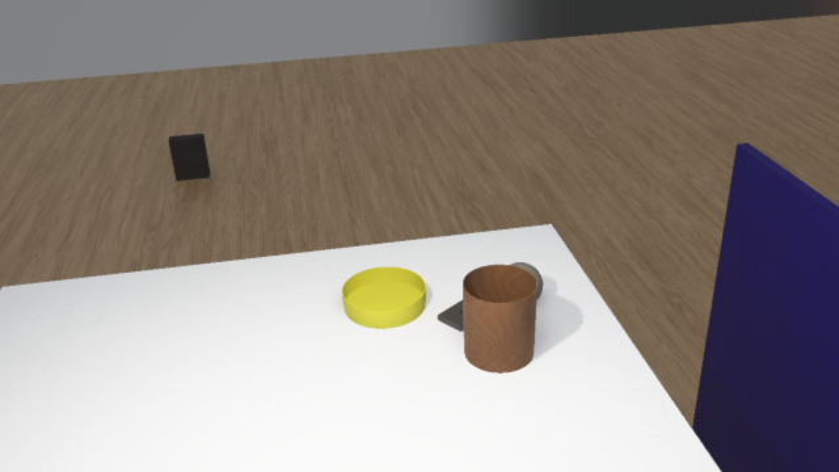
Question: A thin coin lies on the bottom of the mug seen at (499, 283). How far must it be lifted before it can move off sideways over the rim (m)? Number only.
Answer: 0.099

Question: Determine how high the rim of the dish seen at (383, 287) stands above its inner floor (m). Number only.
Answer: 0.024

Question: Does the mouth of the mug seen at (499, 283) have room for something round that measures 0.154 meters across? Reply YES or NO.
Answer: NO.

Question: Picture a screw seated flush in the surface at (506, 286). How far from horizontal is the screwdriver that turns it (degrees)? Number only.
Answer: 0

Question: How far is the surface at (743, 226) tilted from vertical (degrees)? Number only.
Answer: 0

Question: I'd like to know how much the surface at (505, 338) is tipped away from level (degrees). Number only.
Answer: 89

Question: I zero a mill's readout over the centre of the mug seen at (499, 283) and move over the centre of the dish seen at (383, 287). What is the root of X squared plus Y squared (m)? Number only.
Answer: 0.189

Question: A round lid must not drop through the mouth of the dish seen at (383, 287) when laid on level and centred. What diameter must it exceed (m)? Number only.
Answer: 0.114

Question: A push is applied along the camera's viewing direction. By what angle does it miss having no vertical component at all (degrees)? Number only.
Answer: 28

